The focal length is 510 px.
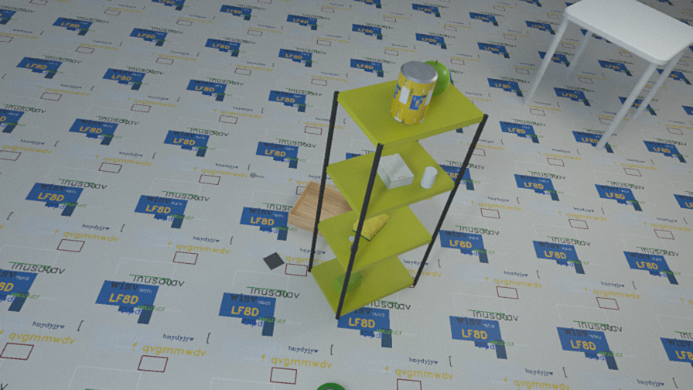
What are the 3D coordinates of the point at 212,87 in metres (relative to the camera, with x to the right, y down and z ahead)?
(-0.561, -0.451, 2.136)

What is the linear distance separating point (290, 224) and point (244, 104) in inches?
25.84

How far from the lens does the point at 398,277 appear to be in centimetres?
158.5

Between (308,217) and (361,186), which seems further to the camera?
(308,217)

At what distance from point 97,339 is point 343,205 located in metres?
0.850

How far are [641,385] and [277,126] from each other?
1495 millimetres

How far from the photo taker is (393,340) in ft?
4.774

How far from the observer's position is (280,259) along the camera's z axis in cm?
158.4

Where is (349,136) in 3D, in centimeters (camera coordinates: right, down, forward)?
(1.1, -23.3, 204.1)

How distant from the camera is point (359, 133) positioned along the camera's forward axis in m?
2.063

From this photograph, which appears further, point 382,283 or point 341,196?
point 341,196

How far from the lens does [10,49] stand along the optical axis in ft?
6.955

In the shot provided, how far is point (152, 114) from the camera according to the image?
1965 millimetres

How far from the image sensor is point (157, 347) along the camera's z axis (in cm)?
134.5

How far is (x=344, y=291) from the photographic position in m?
1.366

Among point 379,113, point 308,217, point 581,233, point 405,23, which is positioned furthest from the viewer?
point 405,23

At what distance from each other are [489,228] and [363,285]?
54.4cm
